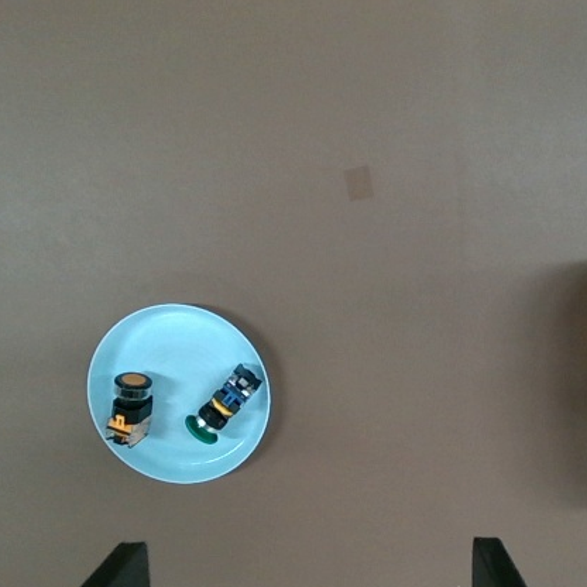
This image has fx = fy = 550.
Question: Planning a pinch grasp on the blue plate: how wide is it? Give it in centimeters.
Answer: 18.6 cm

